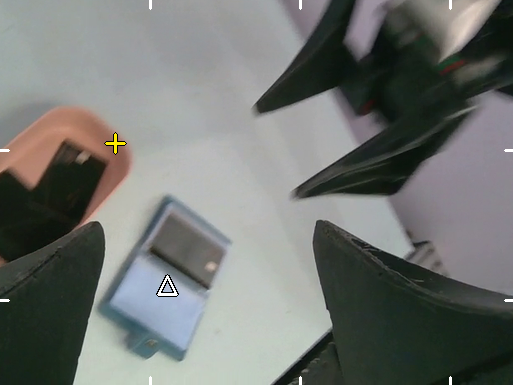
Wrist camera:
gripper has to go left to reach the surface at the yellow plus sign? Yes
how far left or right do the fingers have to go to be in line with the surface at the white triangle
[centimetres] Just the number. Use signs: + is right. -4.7
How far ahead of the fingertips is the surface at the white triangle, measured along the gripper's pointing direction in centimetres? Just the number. 8.3
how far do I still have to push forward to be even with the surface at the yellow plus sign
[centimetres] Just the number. 20.6
